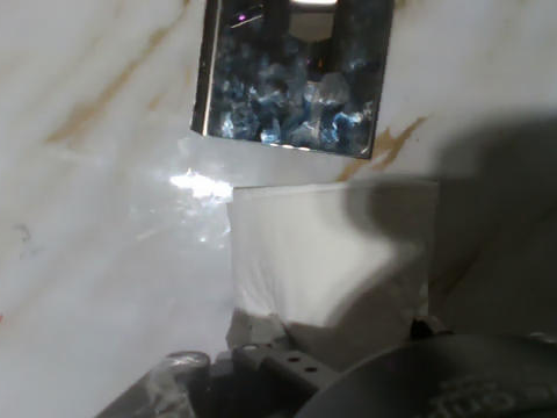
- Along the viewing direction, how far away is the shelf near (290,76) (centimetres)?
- 29 cm.
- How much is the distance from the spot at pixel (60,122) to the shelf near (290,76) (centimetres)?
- ~13 cm
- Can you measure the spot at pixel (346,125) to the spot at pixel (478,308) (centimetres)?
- 13 cm
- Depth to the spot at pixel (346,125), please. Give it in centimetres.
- Depth: 29 cm.
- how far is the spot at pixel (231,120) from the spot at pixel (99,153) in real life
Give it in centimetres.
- Close to 8 cm.
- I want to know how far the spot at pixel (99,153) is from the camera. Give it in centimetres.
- It's about 30 cm away.
